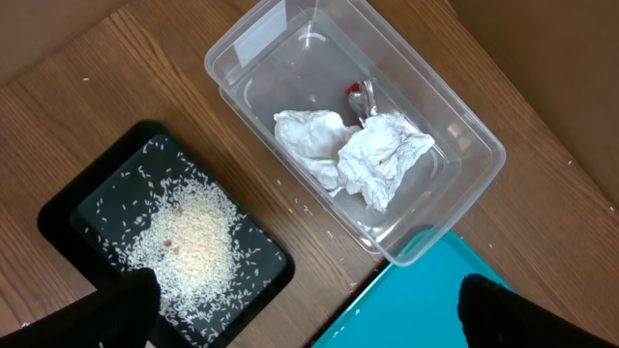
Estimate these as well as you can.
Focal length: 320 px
Q1. Determine how far the end effector tips are from the teal tray at pixel <400, 314>. Tell me briefly.
A1. Right now, the teal tray at pixel <400, 314> is 39.1 centimetres from the gripper tips.

Q2. What is the fingertip distance to the black tray at pixel <82, 217>? Tell me briefly.
A2. Right now, the black tray at pixel <82, 217> is 42.1 centimetres from the gripper tips.

